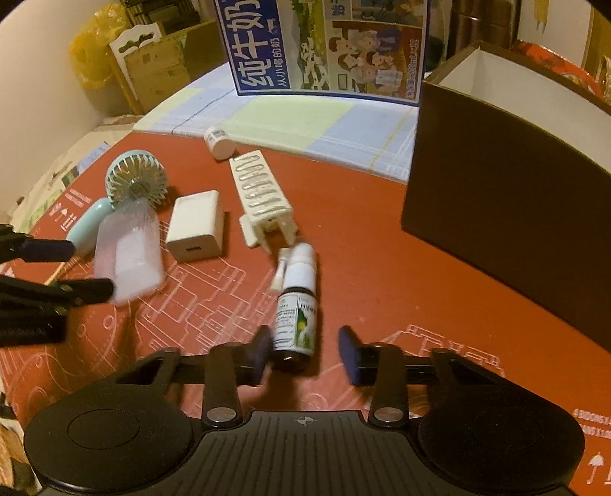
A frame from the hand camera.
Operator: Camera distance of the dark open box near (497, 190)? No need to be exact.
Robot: 13 cm
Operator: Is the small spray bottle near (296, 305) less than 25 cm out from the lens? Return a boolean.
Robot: true
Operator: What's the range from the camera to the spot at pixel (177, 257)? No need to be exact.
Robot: 21 cm
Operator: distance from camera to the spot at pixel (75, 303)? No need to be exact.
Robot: 14 cm
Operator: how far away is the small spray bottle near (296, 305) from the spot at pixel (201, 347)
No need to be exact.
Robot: 8 cm
